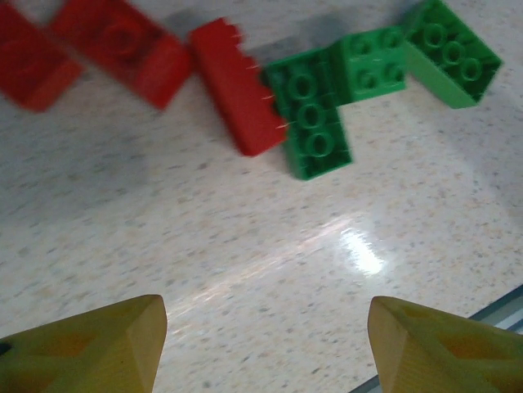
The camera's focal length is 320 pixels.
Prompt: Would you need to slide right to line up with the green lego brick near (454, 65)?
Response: Yes.

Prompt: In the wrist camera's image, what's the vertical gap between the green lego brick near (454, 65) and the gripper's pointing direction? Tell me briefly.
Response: That's 5.7 cm up, gripper frame.

